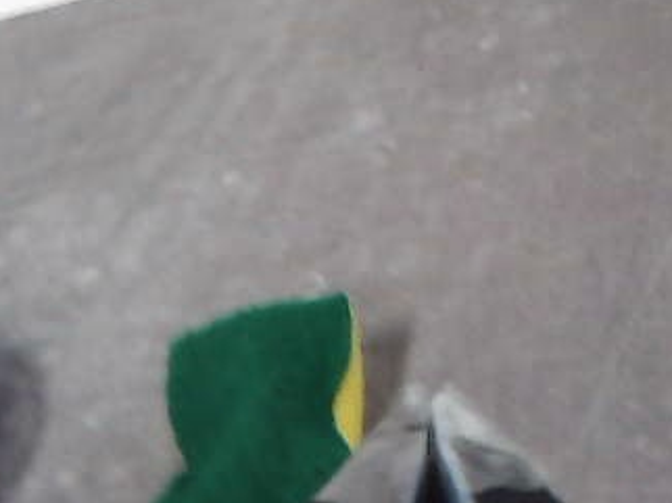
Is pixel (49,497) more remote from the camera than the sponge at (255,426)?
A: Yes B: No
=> A
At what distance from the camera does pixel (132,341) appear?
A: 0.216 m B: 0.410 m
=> B
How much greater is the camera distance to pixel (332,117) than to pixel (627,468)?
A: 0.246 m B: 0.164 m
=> A
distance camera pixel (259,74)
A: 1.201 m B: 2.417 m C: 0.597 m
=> C
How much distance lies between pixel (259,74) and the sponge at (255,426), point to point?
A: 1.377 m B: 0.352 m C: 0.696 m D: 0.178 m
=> B
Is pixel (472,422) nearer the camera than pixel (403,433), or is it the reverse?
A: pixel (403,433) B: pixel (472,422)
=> A
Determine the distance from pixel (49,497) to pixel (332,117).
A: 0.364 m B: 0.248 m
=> B
